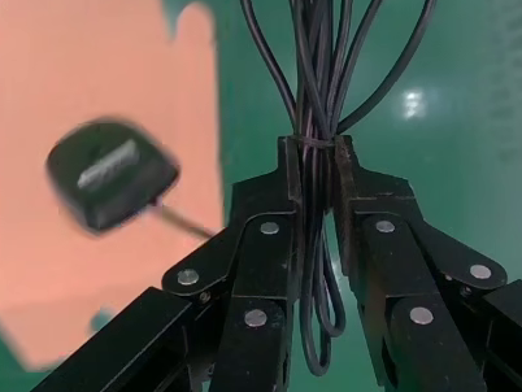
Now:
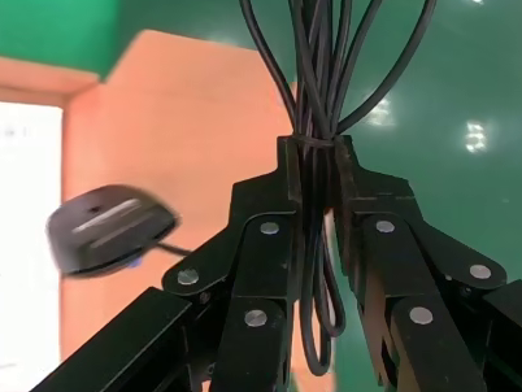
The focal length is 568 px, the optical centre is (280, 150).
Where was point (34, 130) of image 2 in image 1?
out of view
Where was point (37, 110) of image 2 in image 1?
out of view
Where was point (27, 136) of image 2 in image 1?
out of view
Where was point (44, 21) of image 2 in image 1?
out of view
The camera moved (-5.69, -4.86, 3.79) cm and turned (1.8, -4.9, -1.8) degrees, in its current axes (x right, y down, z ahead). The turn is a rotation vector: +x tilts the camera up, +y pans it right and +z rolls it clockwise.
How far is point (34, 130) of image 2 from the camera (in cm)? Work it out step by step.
In image 1: out of view, so can't triangulate
Depth by eye ≈ 41.6 cm
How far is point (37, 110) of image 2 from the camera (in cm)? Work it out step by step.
In image 1: out of view, so can't triangulate
Depth by eye ≈ 41.9 cm
